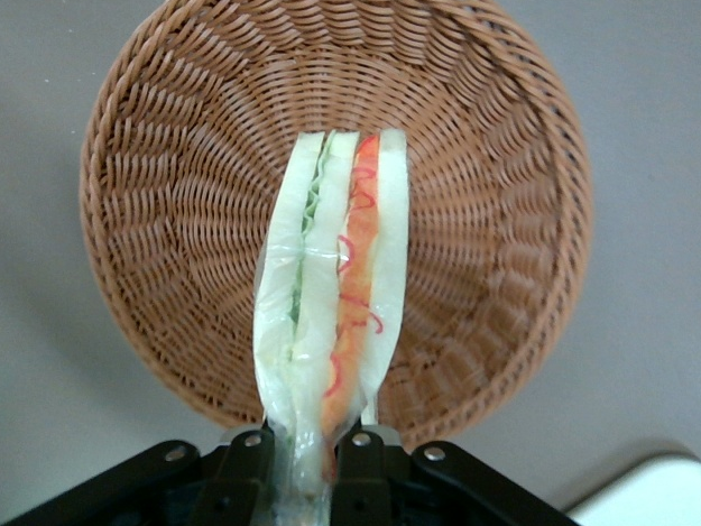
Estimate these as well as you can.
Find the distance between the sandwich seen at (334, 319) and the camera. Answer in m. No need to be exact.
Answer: Looks like 0.14 meters.
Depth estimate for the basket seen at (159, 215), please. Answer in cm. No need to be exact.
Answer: The basket seen at (159, 215) sits about 30 centimeters away.
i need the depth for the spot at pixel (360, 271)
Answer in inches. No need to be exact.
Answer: I'd estimate 6 inches.
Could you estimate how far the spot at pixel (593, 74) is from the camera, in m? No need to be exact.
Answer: Close to 0.26 meters.
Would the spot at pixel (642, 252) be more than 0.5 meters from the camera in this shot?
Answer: nope
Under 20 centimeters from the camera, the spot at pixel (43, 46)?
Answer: nope
